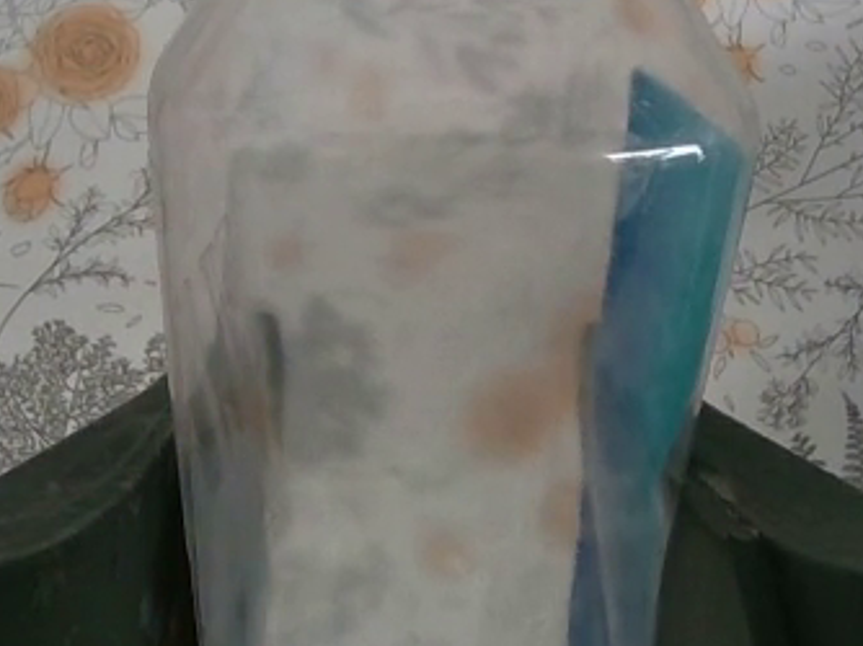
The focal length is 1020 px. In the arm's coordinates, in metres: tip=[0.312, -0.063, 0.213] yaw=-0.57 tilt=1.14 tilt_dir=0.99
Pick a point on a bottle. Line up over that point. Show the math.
Bottle: at (450, 117)
Spot straight below the gripper: (430, 338)
Offset right in the picture ~ 0.000 m
Offset up in the picture ~ 0.004 m
Picture right, in the arm's axes = (cos(yaw), sin(yaw)) = (cos(-0.57), sin(-0.57)) = (0.842, -0.540)
Picture up, in the arm's axes = (-sin(yaw), cos(yaw)) = (0.540, 0.842)
Move = offset right * picture right + offset up * picture up = 0.000 * (0.842, -0.540) + 0.004 * (0.540, 0.842) = (0.002, 0.003) m
Goal = tip + move = (0.312, -0.063) + (0.002, 0.003) = (0.314, -0.060) m
Distance to move = sqrt(0.002**2 + 0.003**2) = 0.004 m
Lined up already (within 0.02 m)? 0.004 < 0.02, so yes
